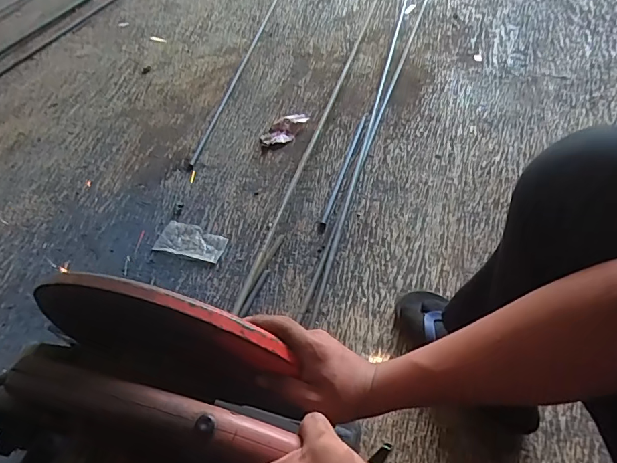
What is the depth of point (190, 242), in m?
0.895
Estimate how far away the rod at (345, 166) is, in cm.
98.0
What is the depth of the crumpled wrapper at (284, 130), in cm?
107.1
